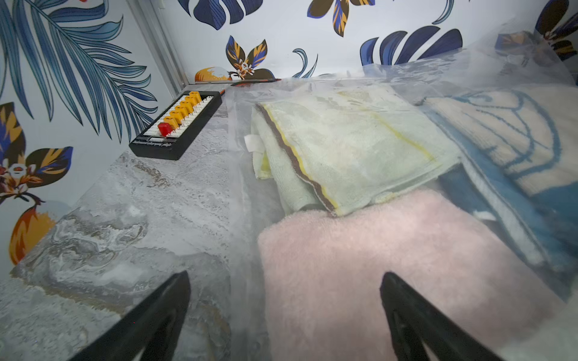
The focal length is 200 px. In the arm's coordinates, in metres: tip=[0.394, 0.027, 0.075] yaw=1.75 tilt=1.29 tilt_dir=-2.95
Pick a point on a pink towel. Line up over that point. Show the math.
Pink towel: pixel (452, 245)
Where the gripper would land: (291, 324)
Error right in the picture ≈ 0.112 m
Error up in the picture ≈ 0.034 m
Picture right, in the arm's axes = (cos(yaw), sin(yaw)) = (cos(1.75), sin(1.75)) = (-0.178, 0.984)
Picture up, in the arm's axes = (-sin(yaw), cos(yaw)) = (-0.984, -0.178)
Move = error right × picture right + error up × picture up = 0.112 × (-0.178, 0.984) + 0.034 × (-0.984, -0.178) = (-0.053, 0.104) m
Target = tip + move = (0.394, 0.027) + (-0.053, 0.104) = (0.341, 0.131) m
Distance to move = √((-0.053)² + 0.104²) = 0.117 m
Lined up already (within 0.02 m)? 0.117 ≥ 0.02, so no
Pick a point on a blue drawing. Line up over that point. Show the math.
Blue drawing: pixel (63, 50)
Where the gripper would land: (291, 324)
Error right in the picture ≈ -0.279 m
Error up in the picture ≈ 0.251 m
Picture right, in the arm's axes = (cos(yaw), sin(yaw)) = (cos(1.75), sin(1.75)) = (-0.178, 0.984)
Picture up, in the arm's axes = (-sin(yaw), cos(yaw)) = (-0.984, -0.178)
Move = error right × picture right + error up × picture up = -0.279 × (-0.178, 0.984) + 0.251 × (-0.984, -0.178) = (-0.197, -0.319) m
Target = tip + move = (0.394, 0.027) + (-0.197, -0.319) = (0.197, -0.292) m
Distance to move = √((-0.197)² + (-0.319)²) = 0.375 m
Lined up already (within 0.02 m)? 0.375 ≥ 0.02, so no
